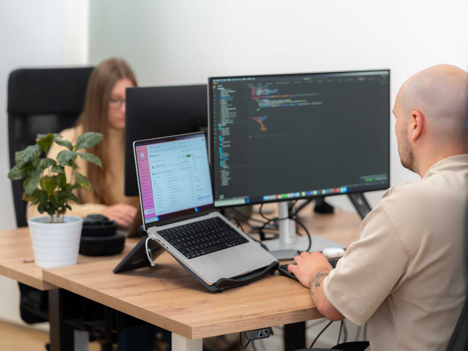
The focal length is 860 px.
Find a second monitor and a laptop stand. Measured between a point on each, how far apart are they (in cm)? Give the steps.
Second monitor: at (298, 135), depth ≈ 235.7 cm
Laptop stand: at (156, 249), depth ≈ 225.3 cm
Gap in the image plane ≈ 48.7 cm
Depth gap = 235.7 - 225.3 = 10.4 cm
Distance = sqrt(gap in the image plane^2 + depth gap^2) = sqrt(48.7^2 + 10.4^2) = 49.8 cm
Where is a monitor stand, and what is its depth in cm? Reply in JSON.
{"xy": [291, 239], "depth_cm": 244.7}
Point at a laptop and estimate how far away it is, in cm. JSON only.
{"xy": [191, 210], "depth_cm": 223.1}
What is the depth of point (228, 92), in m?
2.262
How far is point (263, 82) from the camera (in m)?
2.303
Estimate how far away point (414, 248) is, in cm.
176.7
